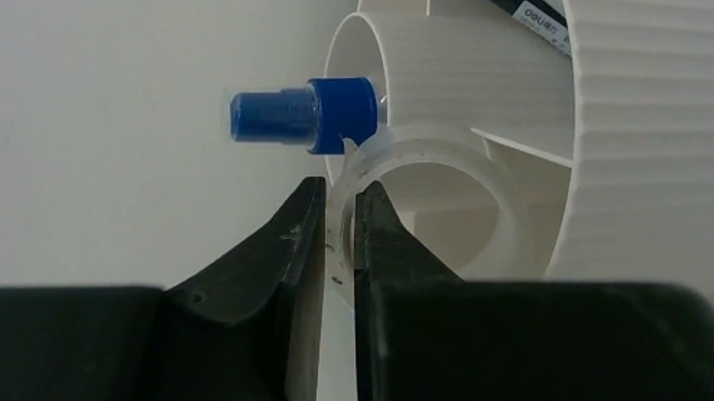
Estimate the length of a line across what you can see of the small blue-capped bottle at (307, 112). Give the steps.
Actual size ≈ 1.9 cm
Edge pixels: (306, 83), (310, 152)
Apparent size = √((310 - 306)² + (152 - 83)²) = 69 px
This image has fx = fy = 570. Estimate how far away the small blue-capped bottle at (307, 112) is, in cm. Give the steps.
Distance from the camera = focal length · actual size / apparent size = 570 · 1.9 / 69 = 15.7 cm
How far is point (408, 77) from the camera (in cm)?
14.4
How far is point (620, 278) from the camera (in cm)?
12.4
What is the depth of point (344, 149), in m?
0.149
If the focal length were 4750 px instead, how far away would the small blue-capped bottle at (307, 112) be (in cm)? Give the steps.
Distance from the camera = focal length · actual size / apparent size = 4750 · 1.9 / 69 = 130.8 cm
